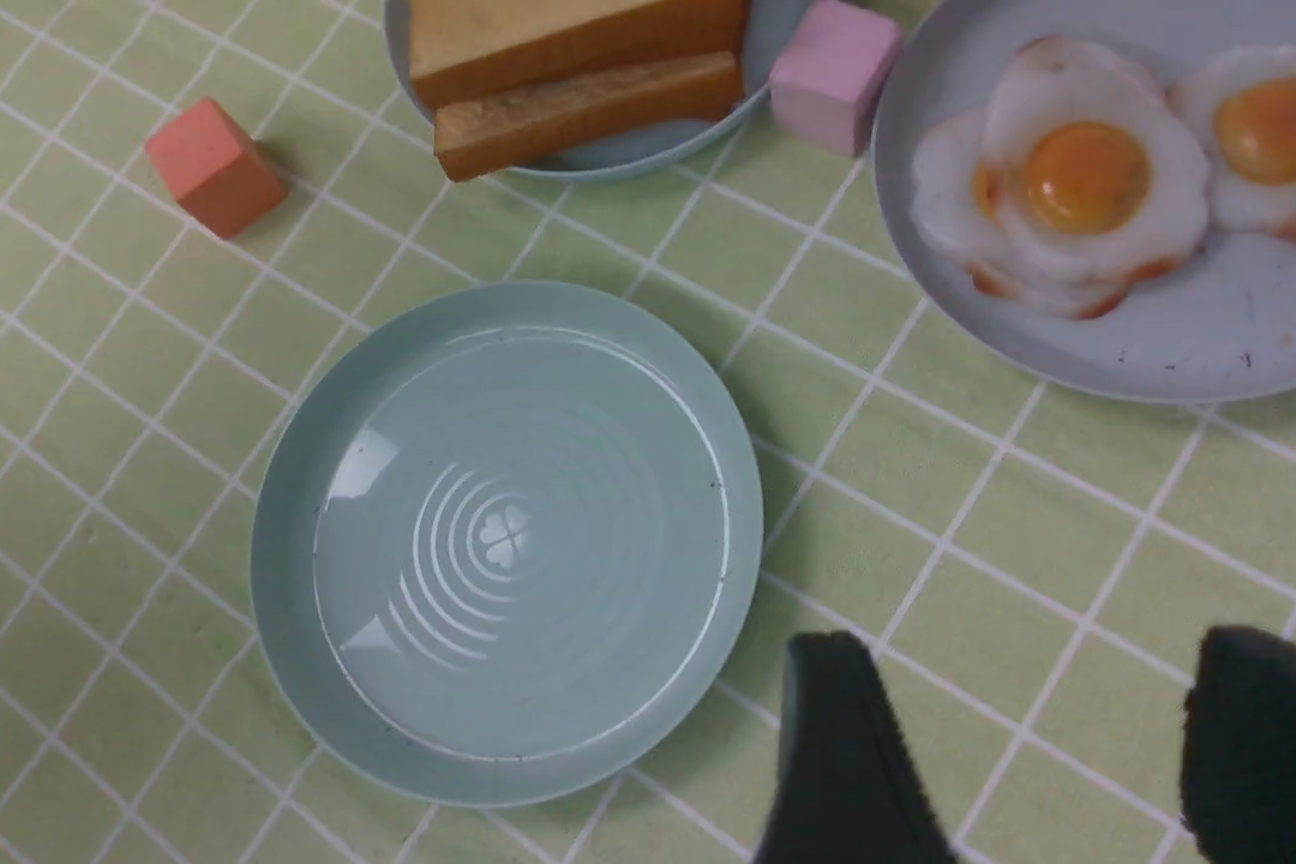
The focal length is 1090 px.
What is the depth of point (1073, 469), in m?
0.356
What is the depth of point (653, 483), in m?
0.387
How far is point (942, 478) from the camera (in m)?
0.365
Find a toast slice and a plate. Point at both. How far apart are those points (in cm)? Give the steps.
Toast slice: pixel (525, 124), depth ~ 40.5 cm
Plate: pixel (508, 538), depth ~ 39.5 cm
Offset in the image plane ~ 15.3 cm
Depth offset = 40.5 - 39.5 = 1.0 cm
Total distance = sqrt(offset in the image plane**2 + depth offset**2) = sqrt(15.3**2 + 1.0**2) = 15.3 cm
